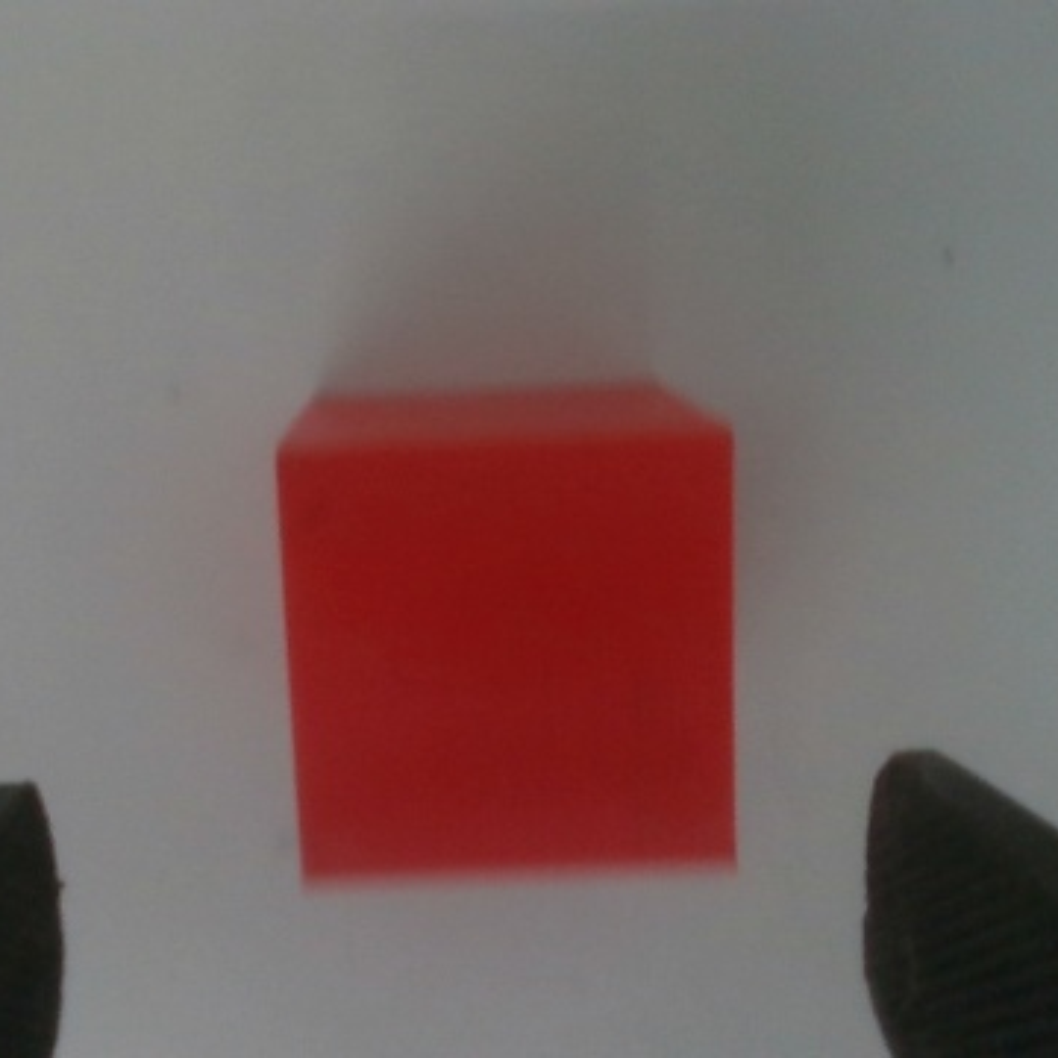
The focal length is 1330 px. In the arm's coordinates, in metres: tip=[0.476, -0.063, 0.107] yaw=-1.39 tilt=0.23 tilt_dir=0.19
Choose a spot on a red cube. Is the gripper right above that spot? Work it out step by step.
Red cube: pixel (512, 639)
Spot straight below the gripper: (479, 762)
Gap right in the image ≈ 0.004 m
Gap up in the image ≈ 0.014 m
Image right, in the arm's axes = (cos(yaw), sin(yaw)) = (cos(-1.39), sin(-1.39)) = (0.180, -0.984)
Image up, in the arm's axes = (-sin(yaw), cos(yaw)) = (0.984, 0.180)
Move = gap right × image right + gap up × image up = 0.004 × (0.180, -0.984) + 0.014 × (0.984, 0.180) = (0.014, -0.001) m
Goal = tip + move = (0.476, -0.063) + (0.014, -0.001) = (0.490, -0.064) m
Length of the move = √(0.014² + (-0.001)²) = 0.014 m
Lined up (within 0.02 m)? 0.014 < 0.02, so yes
